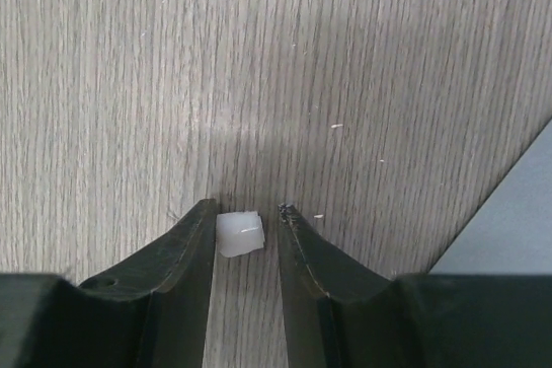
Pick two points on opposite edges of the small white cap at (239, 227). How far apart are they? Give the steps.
Physical size ≈ 1.6 cm
Edge pixels: (238, 212), (242, 254)
Size in pixels = √((242 - 238)² + (254 - 212)²) = 42 px
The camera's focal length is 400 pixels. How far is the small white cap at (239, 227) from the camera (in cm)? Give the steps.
Depth = focal length · physical size / size in pixels = 400 · 1.6 / 42 = 15.2 cm
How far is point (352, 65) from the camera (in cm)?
14.2
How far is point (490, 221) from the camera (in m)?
0.14
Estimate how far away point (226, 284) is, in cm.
15.8
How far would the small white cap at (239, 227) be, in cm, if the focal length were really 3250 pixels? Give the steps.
Depth = focal length · physical size / size in pixels = 3250 · 1.6 / 42 = 123.8 cm
